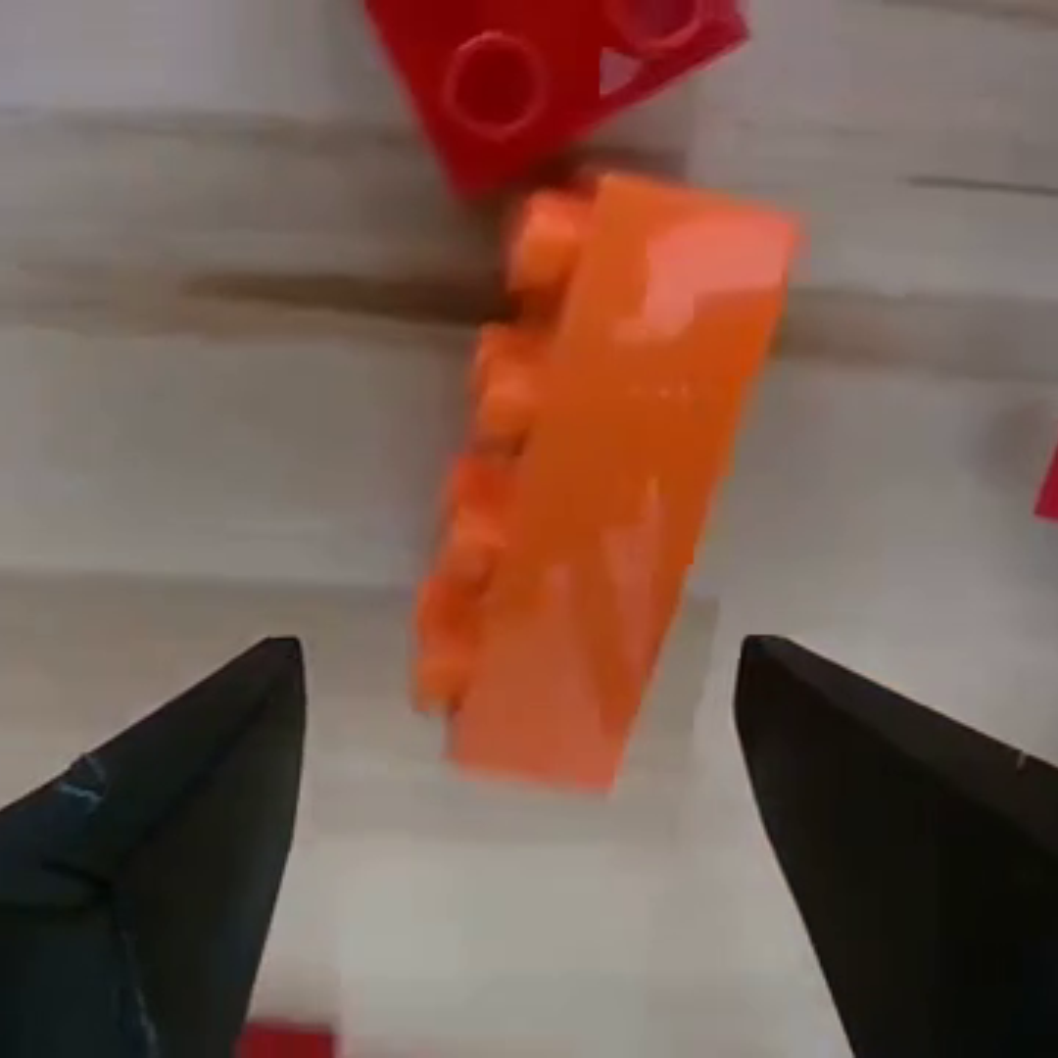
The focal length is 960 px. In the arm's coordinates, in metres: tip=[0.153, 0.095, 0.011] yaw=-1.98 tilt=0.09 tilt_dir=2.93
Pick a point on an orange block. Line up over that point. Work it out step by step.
Orange block: at (606, 483)
Where the gripper would land: (547, 683)
Gap right in the picture ≈ 0.005 m
Gap up in the picture ≈ 0.027 m
Picture right, in the arm's axes = (cos(yaw), sin(yaw)) = (cos(-1.98), sin(-1.98)) = (-0.398, -0.917)
Picture up, in the arm's axes = (-sin(yaw), cos(yaw)) = (0.917, -0.398)
Move = gap right · picture right + gap up · picture up = 0.005 · (-0.398, -0.917) + 0.027 · (0.917, -0.398) = (0.023, -0.015) m
Target = tip + move = (0.153, 0.095) + (0.023, -0.015) = (0.176, 0.080) m
Length of the move = √(0.023² + (-0.015)²) = 0.027 m
Already lined up (within 0.02 m)? 0.027 ≥ 0.02, so no
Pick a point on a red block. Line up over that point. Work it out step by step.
Red block: at (545, 72)
Where the gripper would land: (547, 683)
Gap right in the picture ≈ -0.001 m
Gap up in the picture ≈ 0.064 m
Picture right, in the arm's axes = (cos(yaw), sin(yaw)) = (cos(-1.98), sin(-1.98)) = (-0.398, -0.917)
Picture up, in the arm's axes = (-sin(yaw), cos(yaw)) = (0.917, -0.398)
Move = gap right · picture right + gap up · picture up = -0.001 · (-0.398, -0.917) + 0.064 · (0.917, -0.398) = (0.059, -0.025) m
Target = tip + move = (0.153, 0.095) + (0.059, -0.025) = (0.212, 0.070) m
Length of the move = √(0.059² + (-0.025)²) = 0.064 m
Already lined up (within 0.02 m)? 0.064 ≥ 0.02, so no
